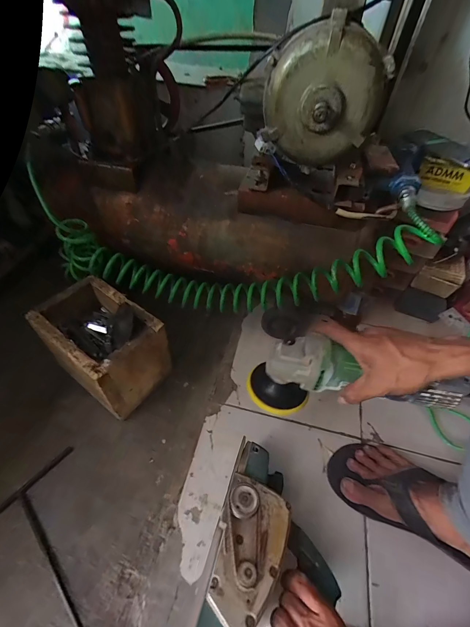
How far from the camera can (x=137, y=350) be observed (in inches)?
17.84

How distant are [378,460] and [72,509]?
511 millimetres

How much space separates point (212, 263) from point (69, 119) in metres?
0.351

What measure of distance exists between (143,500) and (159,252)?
447 millimetres

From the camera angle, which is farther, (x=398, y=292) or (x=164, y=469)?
(x=398, y=292)

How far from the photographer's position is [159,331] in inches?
19.11

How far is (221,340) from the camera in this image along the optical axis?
0.644 metres

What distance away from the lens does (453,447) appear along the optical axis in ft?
1.685

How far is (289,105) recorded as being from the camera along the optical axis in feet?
1.126

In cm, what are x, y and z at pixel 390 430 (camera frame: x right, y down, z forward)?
(29.9, 22.4, 54.2)

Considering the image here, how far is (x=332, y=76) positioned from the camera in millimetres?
304

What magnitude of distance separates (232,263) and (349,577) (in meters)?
0.535

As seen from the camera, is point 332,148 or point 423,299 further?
point 423,299

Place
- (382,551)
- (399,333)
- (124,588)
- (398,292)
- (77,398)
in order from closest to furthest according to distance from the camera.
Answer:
(399,333) → (124,588) → (382,551) → (77,398) → (398,292)

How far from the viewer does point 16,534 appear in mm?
421

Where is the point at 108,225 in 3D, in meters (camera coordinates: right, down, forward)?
(-0.253, -0.176, 0.565)

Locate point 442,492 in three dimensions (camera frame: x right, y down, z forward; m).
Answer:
(0.306, 0.263, 0.415)

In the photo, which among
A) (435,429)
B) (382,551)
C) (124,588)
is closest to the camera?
(124,588)

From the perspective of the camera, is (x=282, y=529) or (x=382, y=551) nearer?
(x=282, y=529)

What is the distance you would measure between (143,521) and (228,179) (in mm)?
590

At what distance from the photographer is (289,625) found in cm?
29.5

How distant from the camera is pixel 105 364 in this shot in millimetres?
426

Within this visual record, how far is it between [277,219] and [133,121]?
312mm
